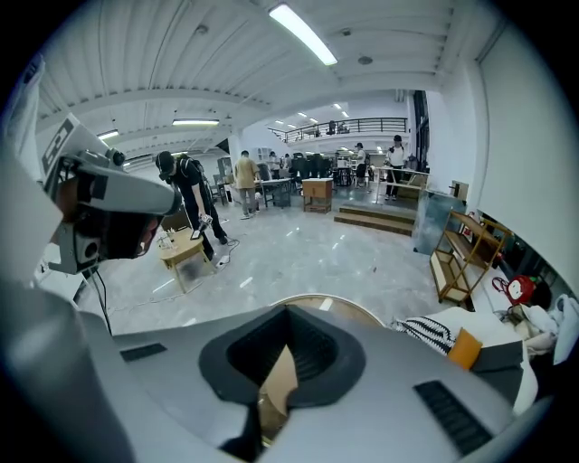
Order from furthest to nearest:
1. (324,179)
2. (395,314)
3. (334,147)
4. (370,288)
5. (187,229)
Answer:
(334,147) → (324,179) → (187,229) → (370,288) → (395,314)

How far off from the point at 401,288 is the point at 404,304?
0.179m

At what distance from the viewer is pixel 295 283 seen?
127.0 centimetres

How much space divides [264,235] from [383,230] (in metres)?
2.020

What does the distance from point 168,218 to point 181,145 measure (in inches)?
172.48

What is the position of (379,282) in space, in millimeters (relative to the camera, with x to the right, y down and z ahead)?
(873, 431, 1130)

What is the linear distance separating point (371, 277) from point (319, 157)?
319.4 centimetres

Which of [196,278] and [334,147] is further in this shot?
[334,147]

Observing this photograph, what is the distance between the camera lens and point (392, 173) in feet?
7.633

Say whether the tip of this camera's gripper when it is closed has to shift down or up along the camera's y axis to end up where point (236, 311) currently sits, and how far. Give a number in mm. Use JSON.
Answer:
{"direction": "down", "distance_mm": 566}

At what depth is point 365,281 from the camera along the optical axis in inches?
46.18

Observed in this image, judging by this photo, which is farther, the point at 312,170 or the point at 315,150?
the point at 315,150

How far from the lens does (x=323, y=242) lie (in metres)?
1.887

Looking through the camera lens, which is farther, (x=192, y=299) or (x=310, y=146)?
(x=310, y=146)

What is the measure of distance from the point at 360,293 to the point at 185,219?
2589 mm

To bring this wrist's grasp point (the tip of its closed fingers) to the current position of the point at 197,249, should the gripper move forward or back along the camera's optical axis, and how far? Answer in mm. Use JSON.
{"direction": "forward", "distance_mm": 1124}

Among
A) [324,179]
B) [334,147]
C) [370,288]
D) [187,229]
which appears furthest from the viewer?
[334,147]

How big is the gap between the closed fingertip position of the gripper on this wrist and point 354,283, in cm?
129.5

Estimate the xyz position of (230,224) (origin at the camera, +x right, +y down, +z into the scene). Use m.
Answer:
(-1.287, -0.285, 2.910)

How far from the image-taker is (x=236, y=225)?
284.5 cm

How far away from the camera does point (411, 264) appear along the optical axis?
1.251 m

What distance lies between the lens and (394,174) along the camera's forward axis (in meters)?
2.417

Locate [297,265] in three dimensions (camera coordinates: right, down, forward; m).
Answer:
(0.103, 0.314, 1.512)

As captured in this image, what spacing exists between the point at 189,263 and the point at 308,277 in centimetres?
165.2

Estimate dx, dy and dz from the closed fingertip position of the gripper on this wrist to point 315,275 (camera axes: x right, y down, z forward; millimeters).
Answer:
(282, 330, 1231)

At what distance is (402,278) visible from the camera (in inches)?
43.88

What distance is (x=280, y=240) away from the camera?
2.047 m
